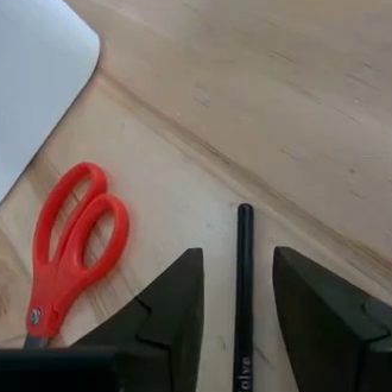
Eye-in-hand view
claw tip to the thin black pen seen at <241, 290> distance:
1.5 cm.
